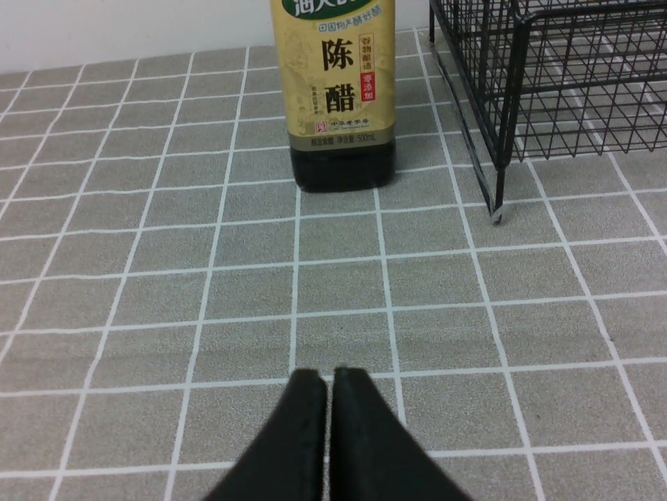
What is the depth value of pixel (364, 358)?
0.28 m.
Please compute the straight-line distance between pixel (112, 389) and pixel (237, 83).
0.28 m.
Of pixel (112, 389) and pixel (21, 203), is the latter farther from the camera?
Yes.
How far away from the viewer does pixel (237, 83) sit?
0.48 m.
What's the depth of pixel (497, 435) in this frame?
0.25 m.
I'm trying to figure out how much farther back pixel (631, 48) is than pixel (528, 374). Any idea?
0.21 m.
